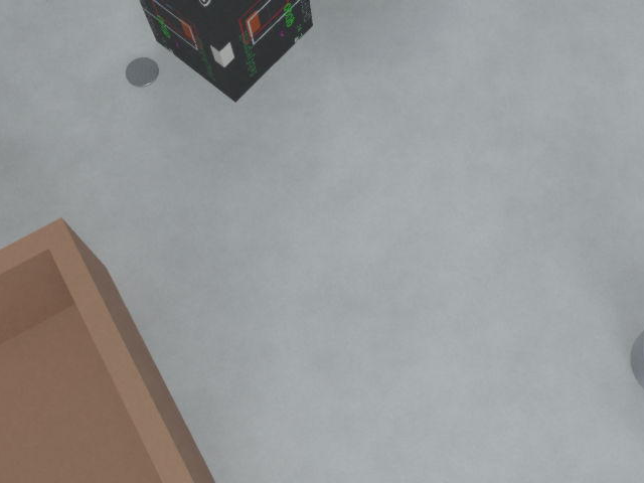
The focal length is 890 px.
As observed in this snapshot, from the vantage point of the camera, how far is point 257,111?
54.0 centimetres

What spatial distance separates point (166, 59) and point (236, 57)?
68mm

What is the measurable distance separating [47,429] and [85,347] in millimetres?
47

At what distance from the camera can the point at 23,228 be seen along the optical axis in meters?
0.52

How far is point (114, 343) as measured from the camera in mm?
415

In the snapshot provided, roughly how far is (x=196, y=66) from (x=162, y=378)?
19.0 cm

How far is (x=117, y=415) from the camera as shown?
47.6 cm

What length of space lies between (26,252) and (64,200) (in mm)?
97

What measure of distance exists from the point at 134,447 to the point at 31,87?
23.6 cm

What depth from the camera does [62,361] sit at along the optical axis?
489 mm

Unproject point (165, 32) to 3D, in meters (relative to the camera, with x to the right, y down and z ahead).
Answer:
(-0.093, -0.125, 0.534)

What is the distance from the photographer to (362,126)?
0.53 m

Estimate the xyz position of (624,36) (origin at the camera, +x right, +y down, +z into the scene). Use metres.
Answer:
(0.185, -0.125, 0.541)

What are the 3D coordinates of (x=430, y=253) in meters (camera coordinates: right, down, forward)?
(0.061, 0.006, 0.500)

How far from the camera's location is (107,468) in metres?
0.47

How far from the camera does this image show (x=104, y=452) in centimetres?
47.0

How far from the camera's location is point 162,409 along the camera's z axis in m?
0.42
